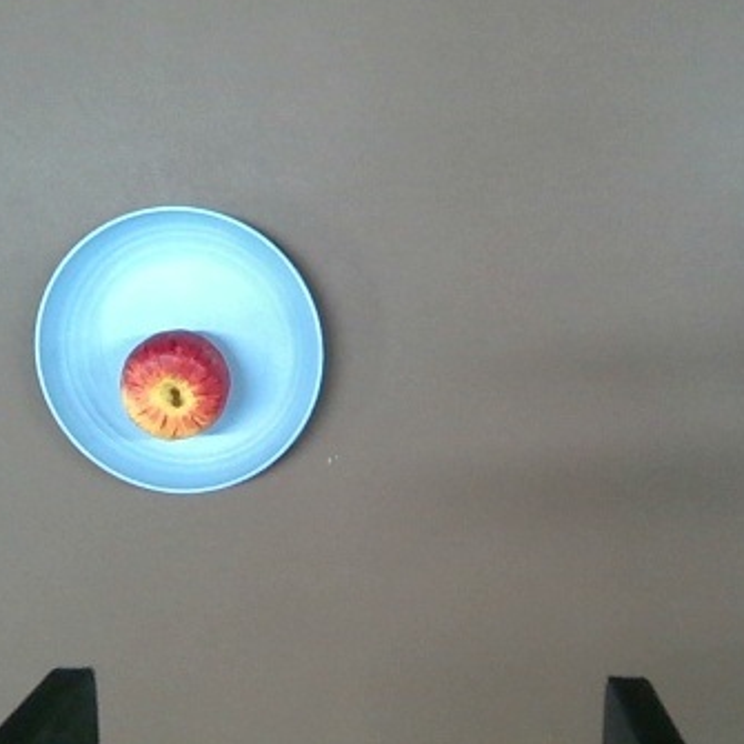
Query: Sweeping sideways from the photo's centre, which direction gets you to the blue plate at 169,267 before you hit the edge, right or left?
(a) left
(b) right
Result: a
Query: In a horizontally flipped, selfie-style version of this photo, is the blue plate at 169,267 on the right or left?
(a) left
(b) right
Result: b
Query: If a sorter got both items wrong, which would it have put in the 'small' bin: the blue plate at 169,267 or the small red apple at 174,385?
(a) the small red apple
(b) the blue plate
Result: b
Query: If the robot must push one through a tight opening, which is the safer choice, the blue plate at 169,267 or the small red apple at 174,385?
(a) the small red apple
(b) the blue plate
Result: a
